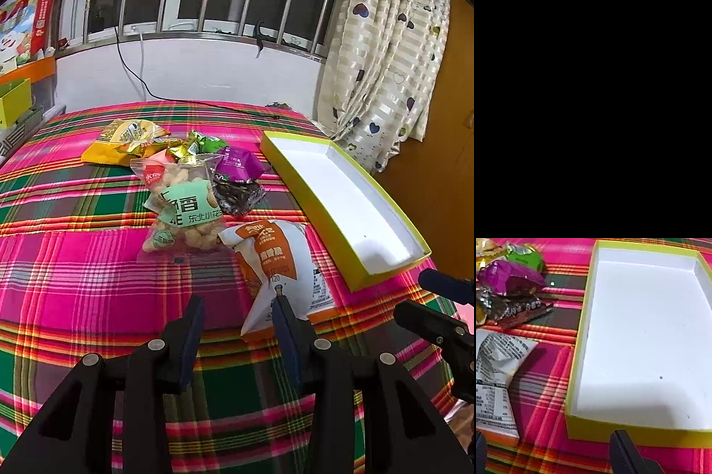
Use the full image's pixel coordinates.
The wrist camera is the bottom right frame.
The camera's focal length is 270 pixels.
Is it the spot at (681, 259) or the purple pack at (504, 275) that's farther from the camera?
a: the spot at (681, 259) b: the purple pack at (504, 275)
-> a: the spot at (681, 259)
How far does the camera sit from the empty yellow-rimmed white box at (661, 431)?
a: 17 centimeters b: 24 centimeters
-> a: 17 centimeters
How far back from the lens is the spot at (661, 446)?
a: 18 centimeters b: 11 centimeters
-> a: 18 centimeters
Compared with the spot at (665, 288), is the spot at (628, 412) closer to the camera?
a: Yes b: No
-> a: Yes
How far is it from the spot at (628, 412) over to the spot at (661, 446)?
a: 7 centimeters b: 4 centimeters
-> b: 4 centimeters
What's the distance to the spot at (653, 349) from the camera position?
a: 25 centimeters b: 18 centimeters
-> a: 25 centimeters
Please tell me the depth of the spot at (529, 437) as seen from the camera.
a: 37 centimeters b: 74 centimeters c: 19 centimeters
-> c: 19 centimeters
